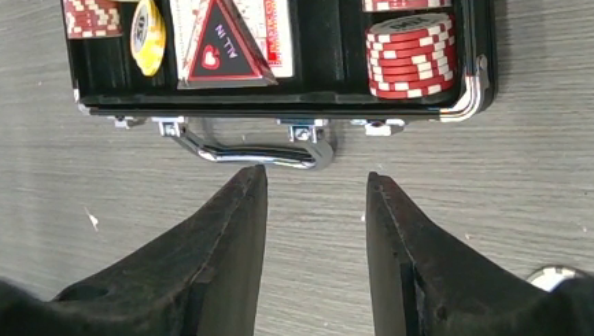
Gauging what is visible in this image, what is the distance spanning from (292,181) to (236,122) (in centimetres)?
5.4

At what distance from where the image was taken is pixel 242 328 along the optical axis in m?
0.111

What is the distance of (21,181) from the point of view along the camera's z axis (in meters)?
0.571

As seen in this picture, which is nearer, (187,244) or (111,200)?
(187,244)

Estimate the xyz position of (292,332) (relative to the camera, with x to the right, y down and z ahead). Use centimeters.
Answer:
(-0.2, 10.4, 39.0)

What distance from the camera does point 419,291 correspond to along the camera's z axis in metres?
0.075

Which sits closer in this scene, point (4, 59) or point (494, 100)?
point (494, 100)

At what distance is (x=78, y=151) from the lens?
0.498 metres

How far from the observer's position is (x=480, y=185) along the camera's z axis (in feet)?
0.936

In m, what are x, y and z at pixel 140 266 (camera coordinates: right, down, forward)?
(-0.022, 0.014, 0.087)

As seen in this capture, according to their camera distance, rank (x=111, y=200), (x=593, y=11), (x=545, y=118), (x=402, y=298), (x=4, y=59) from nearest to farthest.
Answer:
(x=402, y=298)
(x=593, y=11)
(x=545, y=118)
(x=111, y=200)
(x=4, y=59)

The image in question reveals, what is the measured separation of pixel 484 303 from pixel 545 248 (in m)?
0.224

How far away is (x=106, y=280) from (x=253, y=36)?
252 mm

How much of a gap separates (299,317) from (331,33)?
0.182 metres

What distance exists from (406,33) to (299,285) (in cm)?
19.1

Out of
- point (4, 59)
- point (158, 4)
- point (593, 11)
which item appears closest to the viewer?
point (593, 11)

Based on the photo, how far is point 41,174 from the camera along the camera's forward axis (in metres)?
0.544

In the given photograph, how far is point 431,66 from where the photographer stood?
24.3 centimetres

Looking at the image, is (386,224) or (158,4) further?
(158,4)

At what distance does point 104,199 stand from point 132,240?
42 mm

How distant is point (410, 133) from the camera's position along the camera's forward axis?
303 millimetres

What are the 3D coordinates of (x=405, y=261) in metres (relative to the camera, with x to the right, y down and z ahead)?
(0.016, 0.013, 0.087)

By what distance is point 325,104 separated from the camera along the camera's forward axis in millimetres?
292
